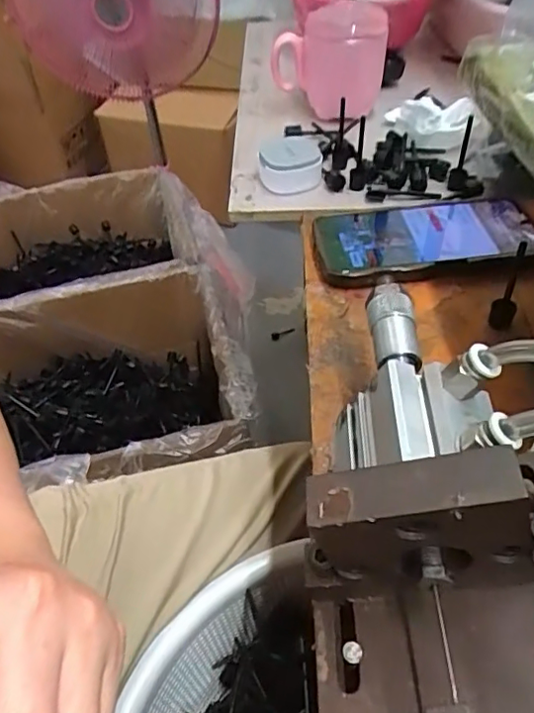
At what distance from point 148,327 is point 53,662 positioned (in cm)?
72.0

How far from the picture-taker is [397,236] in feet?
1.359

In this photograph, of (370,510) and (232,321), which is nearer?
(370,510)

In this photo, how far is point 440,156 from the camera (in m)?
0.496

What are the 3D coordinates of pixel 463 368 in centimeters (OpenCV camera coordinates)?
(7.5, 0.5, 21.5)

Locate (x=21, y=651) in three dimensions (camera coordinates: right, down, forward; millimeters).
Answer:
(-69, 82, 157)

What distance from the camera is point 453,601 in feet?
0.730

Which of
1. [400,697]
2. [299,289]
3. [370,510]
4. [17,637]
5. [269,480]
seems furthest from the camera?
[299,289]

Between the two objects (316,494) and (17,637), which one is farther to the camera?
(316,494)

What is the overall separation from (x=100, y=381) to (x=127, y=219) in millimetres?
394

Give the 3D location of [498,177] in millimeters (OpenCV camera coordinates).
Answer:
(197, -152, 477)

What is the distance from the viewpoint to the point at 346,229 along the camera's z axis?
432mm

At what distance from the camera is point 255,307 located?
1416 millimetres

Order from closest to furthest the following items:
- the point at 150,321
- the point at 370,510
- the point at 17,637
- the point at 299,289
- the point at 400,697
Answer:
the point at 17,637
the point at 370,510
the point at 400,697
the point at 150,321
the point at 299,289

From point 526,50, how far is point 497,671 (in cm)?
31.2

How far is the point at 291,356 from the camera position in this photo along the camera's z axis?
132.6 centimetres

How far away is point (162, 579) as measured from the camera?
44.2cm

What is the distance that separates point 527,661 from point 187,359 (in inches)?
31.01

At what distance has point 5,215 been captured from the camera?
1.054 meters

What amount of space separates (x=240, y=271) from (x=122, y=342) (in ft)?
0.971

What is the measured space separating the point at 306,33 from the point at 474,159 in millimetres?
203

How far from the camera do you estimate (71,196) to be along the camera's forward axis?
3.471 ft

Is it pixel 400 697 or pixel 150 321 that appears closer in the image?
pixel 400 697
